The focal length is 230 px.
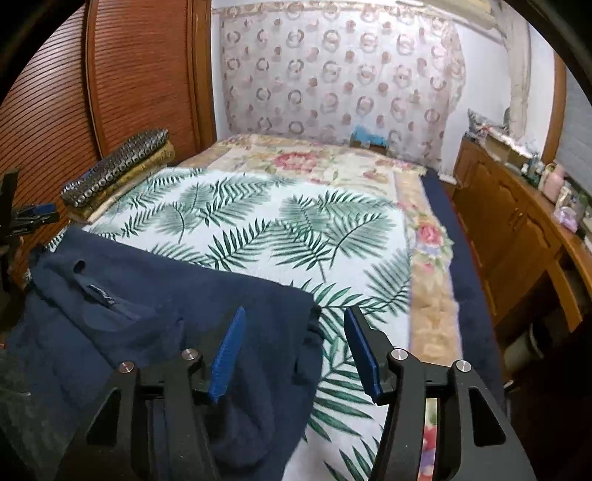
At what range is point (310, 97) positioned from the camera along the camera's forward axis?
175.1cm

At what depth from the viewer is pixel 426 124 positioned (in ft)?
5.130

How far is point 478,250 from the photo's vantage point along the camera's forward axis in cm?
121.8

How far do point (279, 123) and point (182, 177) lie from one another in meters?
1.903

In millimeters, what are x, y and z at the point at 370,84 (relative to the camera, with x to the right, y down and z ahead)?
(671, -1465, 1521)

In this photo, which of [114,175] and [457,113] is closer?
[114,175]

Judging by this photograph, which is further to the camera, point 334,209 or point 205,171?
point 205,171

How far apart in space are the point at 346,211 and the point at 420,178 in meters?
1.078

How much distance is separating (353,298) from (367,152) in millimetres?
1387

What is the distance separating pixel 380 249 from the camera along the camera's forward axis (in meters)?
0.280

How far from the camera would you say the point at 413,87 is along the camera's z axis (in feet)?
4.581

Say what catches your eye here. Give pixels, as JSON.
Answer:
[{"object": "small neck label", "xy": [101, 293]}]

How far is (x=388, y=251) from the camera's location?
0.276 metres

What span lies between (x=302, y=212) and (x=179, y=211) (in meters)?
0.201

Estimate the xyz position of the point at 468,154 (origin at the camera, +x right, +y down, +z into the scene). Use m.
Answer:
(1.503, -0.847, 1.406)

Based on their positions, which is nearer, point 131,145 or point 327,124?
point 131,145

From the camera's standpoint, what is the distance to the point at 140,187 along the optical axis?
415 mm

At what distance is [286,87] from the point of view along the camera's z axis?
1727 mm
